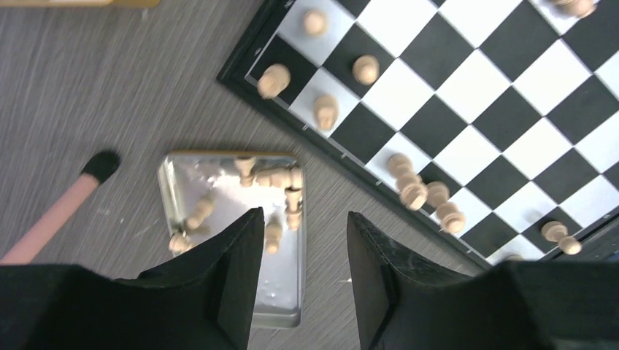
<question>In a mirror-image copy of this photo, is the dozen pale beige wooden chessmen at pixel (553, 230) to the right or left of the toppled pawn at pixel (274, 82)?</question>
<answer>left</answer>
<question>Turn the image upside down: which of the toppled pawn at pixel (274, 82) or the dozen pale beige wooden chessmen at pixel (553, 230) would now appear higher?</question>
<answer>the dozen pale beige wooden chessmen</answer>
